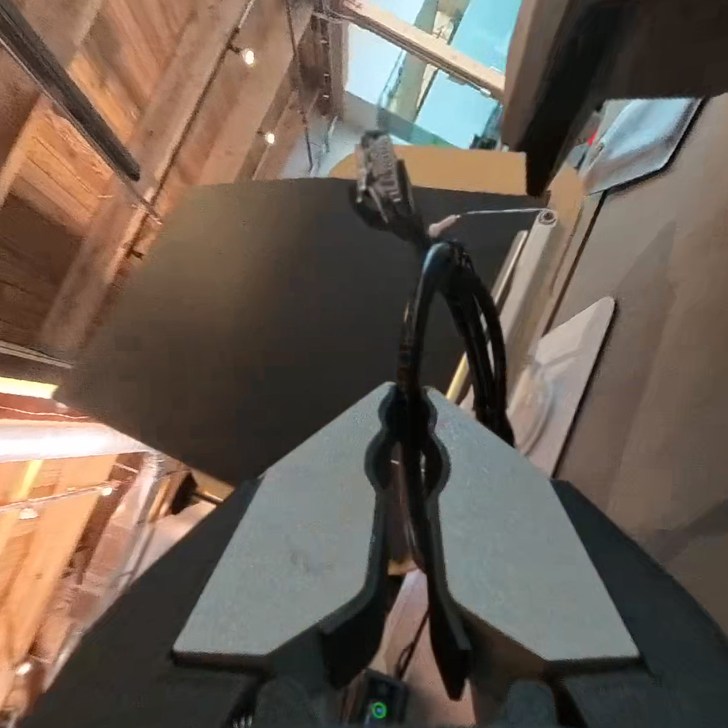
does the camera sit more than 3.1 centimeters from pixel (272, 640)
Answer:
yes
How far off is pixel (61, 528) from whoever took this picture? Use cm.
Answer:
around 499.0 centimeters
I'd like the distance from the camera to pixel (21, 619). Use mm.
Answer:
around 4850 millimeters
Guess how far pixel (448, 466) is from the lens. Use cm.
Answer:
around 9.6 centimeters
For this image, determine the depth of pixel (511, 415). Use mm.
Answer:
around 475 millimeters
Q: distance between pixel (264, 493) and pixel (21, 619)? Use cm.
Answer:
around 642.6 centimeters
